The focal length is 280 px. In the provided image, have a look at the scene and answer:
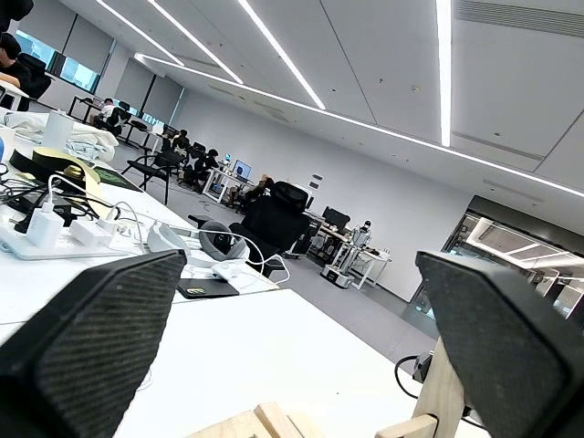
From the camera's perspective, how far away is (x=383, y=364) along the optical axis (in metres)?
0.741

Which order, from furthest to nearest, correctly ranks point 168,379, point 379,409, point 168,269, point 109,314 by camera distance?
1. point 379,409
2. point 168,379
3. point 168,269
4. point 109,314

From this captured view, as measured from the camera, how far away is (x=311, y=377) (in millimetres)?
534

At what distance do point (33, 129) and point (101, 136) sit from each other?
271 millimetres

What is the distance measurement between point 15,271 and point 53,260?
72mm

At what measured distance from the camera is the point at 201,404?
0.363 meters

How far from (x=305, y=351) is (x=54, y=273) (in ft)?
1.616

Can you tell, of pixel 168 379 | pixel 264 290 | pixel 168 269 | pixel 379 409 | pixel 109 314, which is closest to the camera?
pixel 109 314

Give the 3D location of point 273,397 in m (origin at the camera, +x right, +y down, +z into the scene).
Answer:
(-0.039, 0.250, 0.439)

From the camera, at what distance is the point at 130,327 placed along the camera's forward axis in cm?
6.5

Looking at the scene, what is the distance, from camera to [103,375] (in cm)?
5.7

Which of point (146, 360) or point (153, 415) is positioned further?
point (153, 415)

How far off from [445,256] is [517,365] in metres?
0.032

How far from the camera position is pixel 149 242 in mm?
722

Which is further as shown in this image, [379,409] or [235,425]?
[379,409]

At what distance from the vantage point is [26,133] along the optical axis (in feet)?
3.587

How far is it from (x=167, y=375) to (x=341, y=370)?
1.233 feet

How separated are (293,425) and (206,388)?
0.131 meters

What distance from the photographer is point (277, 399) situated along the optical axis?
43.8cm

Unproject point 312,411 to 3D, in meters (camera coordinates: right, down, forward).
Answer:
(0.024, 0.278, 0.450)

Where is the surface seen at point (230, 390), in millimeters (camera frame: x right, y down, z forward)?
(-100, 223, 411)

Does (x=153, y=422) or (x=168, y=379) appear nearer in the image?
(x=153, y=422)

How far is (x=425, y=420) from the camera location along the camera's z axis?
0.296 meters
